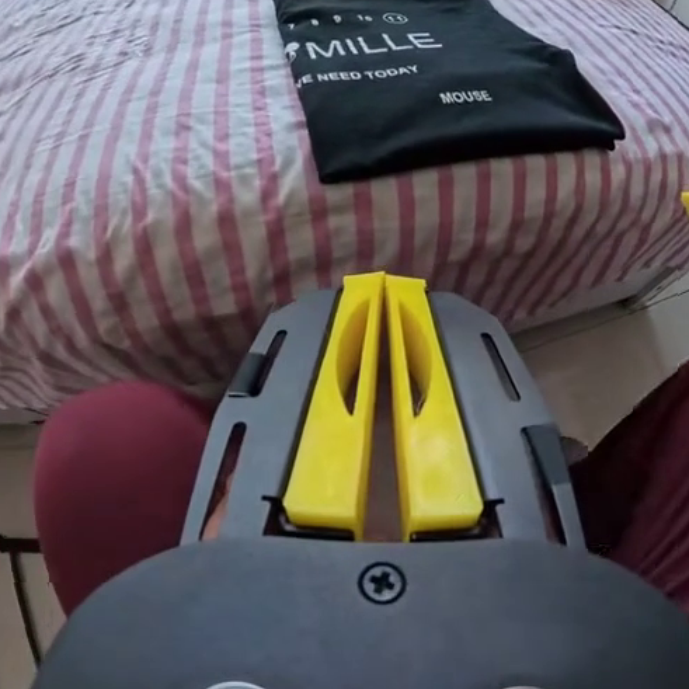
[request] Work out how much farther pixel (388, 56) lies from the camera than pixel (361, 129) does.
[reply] Around 1.8 inches
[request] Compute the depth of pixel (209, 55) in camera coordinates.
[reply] Around 14.4 inches
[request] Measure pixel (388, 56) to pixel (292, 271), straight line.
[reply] Around 9.9 inches
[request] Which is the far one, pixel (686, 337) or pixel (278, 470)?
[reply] Pixel (686, 337)
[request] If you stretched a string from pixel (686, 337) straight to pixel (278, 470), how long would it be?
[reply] Around 50.4 inches
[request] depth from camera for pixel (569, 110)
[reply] Around 11.8 inches
